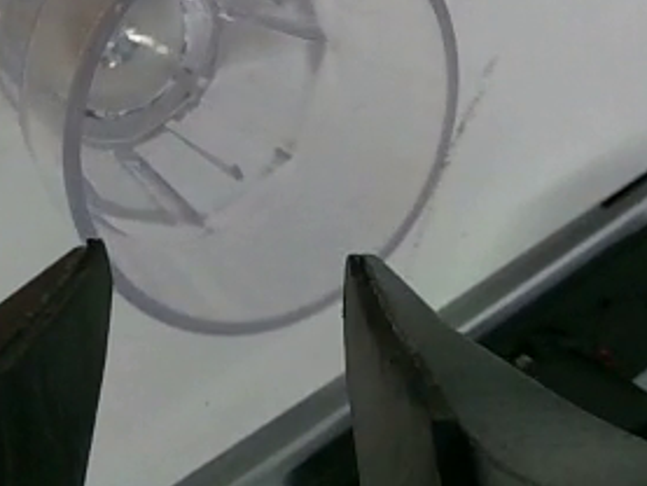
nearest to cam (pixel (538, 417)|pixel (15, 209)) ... pixel (538, 417)
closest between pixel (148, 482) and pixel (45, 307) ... pixel (45, 307)
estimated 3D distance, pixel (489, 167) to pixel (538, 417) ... 25.7 centimeters
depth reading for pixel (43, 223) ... 24.2 centimeters
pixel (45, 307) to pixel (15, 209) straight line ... 13.3 centimeters
